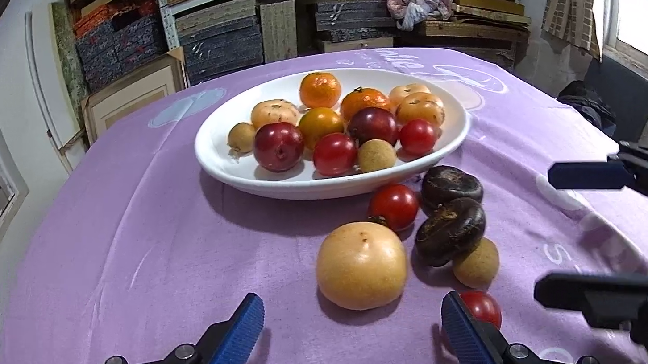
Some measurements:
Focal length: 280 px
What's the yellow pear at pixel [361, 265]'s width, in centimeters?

~4.4 centimeters

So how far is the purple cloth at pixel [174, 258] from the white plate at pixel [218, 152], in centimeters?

~10.8 centimeters

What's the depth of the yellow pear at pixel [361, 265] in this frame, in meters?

~0.119 meters

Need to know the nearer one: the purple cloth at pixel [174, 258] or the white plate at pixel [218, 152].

the purple cloth

